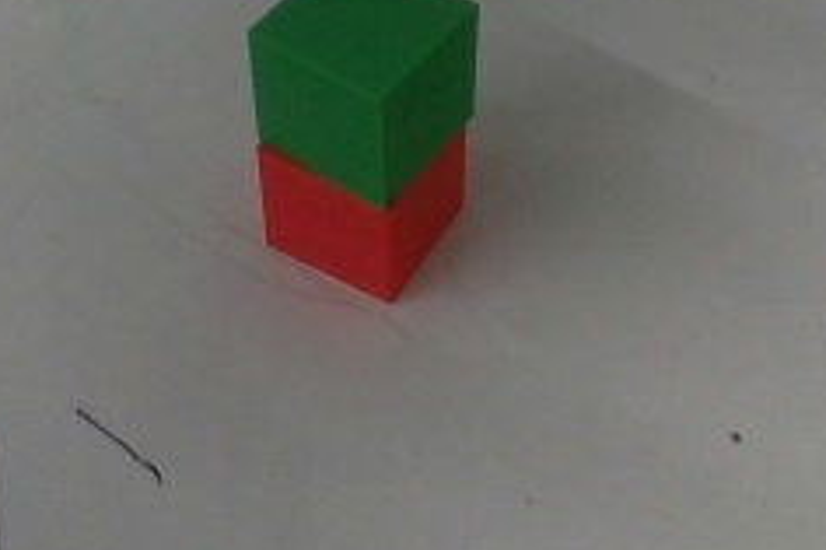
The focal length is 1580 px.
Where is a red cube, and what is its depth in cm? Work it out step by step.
Position in the image: (358, 215)
Endpoints: (263, 229), (461, 212)
Apparent size = √((461 − 263)² + (229 − 212)²) = 199 px
True size ≈ 6.7 cm
Distance from the camera = focal length × true size ÷ apparent size = 1580 × 6.7 ÷ 199 = 53.2 cm
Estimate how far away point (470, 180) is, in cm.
55.2
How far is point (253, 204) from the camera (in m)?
0.547
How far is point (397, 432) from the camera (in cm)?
48.3
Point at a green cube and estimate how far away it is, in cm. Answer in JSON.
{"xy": [358, 64], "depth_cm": 45.6}
